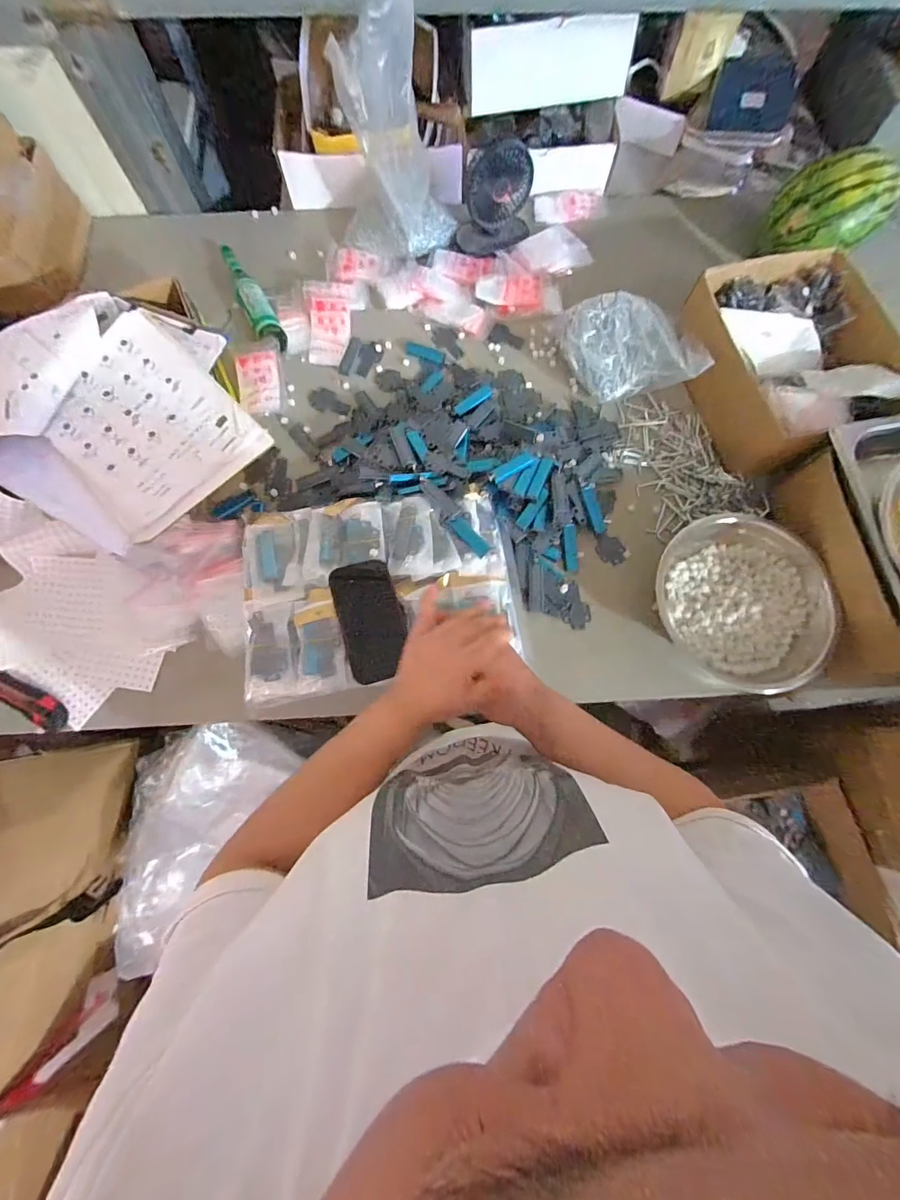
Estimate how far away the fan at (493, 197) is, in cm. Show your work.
Edge pixels: (500, 138), (489, 256)
Physical size across the line of sight: about 21.4 cm
Size in the image = sqrt((500 - 489)^2 + (256 - 138)^2) = 119 px
Focal length: about 430 px
Depth = focal length * physical size / size in the image = 430 * 21.4 / 119 = 77.3 cm
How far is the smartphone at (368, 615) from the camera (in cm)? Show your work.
Edge pixels: (358, 562), (387, 680)
Physical size across the line of sight: about 16.3 cm
Size in the image = sqrt((387 - 358)^2 + (680 - 562)^2) = 122 px
Depth = focal length * physical size / size in the image = 430 * 16.3 / 122 = 57.5 cm
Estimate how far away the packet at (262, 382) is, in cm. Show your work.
Edge pixels: (260, 349), (259, 416)
Physical size across the line of sight: about 11.7 cm
Size in the image = sqrt((260 - 259)^2 + (416 - 349)^2) = 67 px
Depth = focal length * physical size / size in the image = 430 * 11.7 / 67 = 75.1 cm
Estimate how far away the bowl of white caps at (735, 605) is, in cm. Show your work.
Edge pixels: (656, 606), (837, 606)
Physical size across the line of sight: about 26.2 cm
Size in the image = 837 - 656 = 181 px
Depth = focal length * physical size / size in the image = 430 * 26.2 / 181 = 62.2 cm
